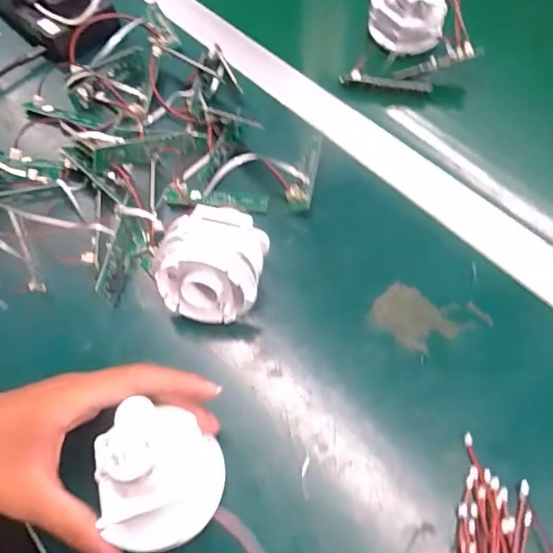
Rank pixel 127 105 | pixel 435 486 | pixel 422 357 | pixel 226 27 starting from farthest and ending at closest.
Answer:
pixel 226 27 → pixel 127 105 → pixel 422 357 → pixel 435 486

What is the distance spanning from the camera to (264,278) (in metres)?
0.399

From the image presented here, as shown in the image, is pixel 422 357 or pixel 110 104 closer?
pixel 422 357

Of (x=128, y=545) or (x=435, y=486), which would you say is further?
(x=435, y=486)

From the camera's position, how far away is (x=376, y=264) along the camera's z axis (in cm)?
38.8

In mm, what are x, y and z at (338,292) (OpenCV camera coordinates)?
(46, 12, 385)

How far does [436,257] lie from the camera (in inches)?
15.08

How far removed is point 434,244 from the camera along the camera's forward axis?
0.387 m

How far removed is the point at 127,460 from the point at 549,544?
9.24 inches

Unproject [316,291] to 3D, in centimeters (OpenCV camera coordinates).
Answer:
(3.0, 1.1, 38.9)

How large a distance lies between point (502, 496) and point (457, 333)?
0.337 feet

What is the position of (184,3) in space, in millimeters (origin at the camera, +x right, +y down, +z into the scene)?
(-103, -307, 561)

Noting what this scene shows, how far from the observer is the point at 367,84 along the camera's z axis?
473 mm

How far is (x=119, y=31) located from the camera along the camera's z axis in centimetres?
48.4

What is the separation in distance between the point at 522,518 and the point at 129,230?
32.5 centimetres

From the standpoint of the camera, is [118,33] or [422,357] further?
[118,33]

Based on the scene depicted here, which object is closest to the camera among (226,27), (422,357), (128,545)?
(128,545)

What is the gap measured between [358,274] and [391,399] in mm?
93

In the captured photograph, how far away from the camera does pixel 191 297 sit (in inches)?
13.82

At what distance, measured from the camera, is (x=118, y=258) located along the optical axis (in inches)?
15.03

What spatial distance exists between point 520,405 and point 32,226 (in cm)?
38.2

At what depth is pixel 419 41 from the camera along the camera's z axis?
0.474m

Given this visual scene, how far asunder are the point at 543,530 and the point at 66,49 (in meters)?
0.550
